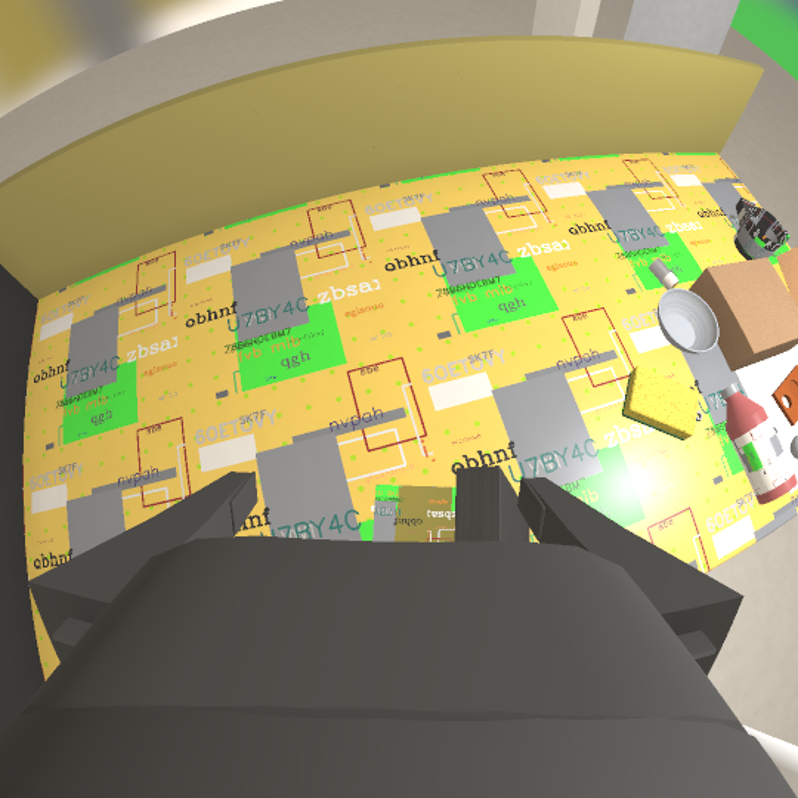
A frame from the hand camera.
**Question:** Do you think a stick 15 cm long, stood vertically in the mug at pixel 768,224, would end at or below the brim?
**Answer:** no

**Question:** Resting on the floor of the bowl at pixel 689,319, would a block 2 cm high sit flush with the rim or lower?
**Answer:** yes

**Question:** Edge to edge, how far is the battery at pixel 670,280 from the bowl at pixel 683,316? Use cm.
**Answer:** 2

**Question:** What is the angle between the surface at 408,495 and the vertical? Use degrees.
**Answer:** 90

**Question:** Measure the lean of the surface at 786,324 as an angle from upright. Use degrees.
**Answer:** 90

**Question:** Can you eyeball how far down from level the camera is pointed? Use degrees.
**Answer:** 68

